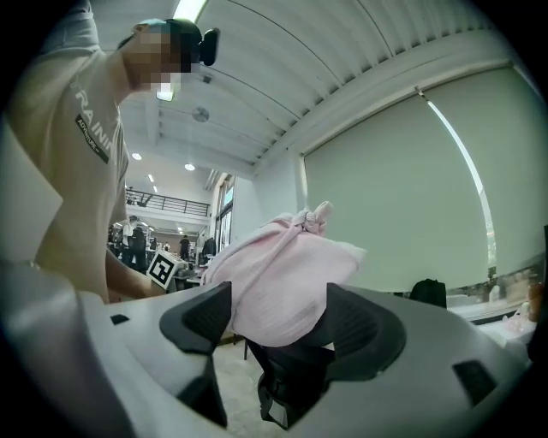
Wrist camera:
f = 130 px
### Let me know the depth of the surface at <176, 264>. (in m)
0.23 m

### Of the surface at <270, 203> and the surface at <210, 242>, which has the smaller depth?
The surface at <270, 203>

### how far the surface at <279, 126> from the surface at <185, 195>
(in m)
5.28 m

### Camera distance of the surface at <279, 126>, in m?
1.68 m

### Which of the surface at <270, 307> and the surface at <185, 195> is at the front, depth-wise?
The surface at <270, 307>

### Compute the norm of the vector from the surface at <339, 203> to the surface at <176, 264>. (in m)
1.47 m

